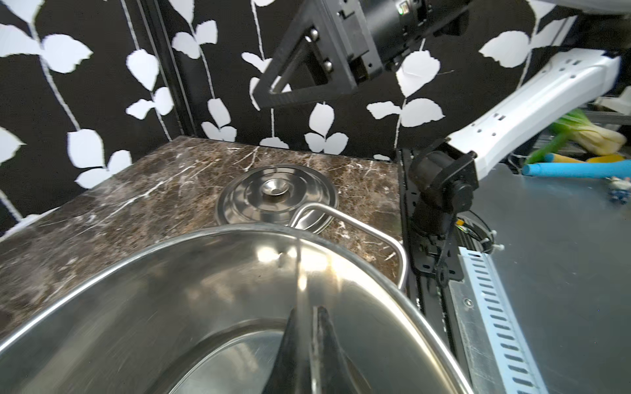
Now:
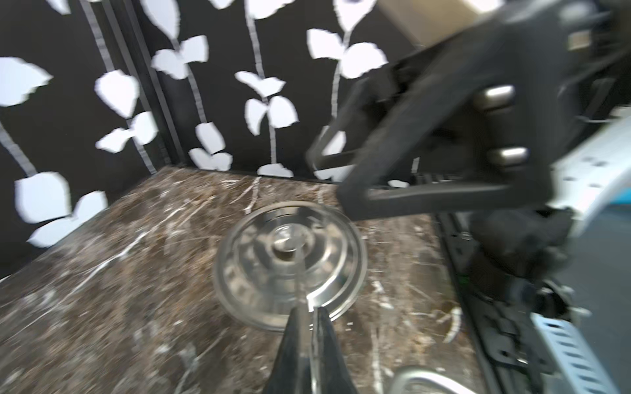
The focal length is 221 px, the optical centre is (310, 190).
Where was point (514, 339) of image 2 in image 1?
[436, 257]
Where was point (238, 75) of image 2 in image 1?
[243, 55]
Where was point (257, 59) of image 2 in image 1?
[259, 41]
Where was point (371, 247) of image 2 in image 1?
[344, 199]
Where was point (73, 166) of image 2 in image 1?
[108, 126]
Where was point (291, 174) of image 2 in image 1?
[287, 146]
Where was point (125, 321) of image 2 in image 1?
[148, 235]
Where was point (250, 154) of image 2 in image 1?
[253, 128]
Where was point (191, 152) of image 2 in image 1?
[202, 124]
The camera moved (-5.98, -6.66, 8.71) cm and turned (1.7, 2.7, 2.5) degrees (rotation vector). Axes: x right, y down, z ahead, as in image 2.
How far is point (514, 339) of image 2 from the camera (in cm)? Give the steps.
Same point in image 1: (436, 257)
Lens distortion: small, but non-square pixels can throw off triangulation
Estimated depth: about 27.0 cm
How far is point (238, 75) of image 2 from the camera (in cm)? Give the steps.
Same point in image 1: (243, 55)
Lens distortion: small, but non-square pixels can throw off triangulation
Estimated depth: about 55.2 cm
